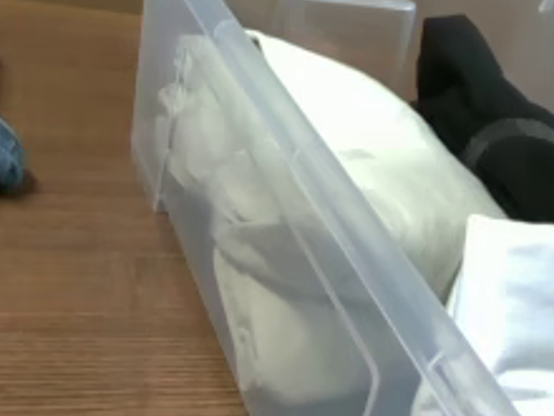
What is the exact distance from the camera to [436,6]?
46.0 centimetres

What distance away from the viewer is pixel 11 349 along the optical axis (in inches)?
12.56

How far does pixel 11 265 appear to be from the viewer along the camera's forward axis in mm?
354

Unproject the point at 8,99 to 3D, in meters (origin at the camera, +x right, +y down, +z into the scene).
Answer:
(-0.152, -0.061, 0.456)

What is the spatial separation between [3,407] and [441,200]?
0.604ft

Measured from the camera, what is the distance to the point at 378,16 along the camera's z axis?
1.464 ft

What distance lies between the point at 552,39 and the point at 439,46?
0.261 feet

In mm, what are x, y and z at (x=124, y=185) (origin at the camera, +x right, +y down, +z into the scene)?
(-78, -12, 422)

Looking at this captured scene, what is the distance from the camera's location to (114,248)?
380 mm

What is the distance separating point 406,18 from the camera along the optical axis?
1.492 ft

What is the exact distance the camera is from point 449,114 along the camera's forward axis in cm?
41.7

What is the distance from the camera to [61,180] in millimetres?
410

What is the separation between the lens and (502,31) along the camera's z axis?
484 mm

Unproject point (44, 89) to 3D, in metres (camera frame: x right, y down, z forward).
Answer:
(-0.136, -0.070, 0.473)
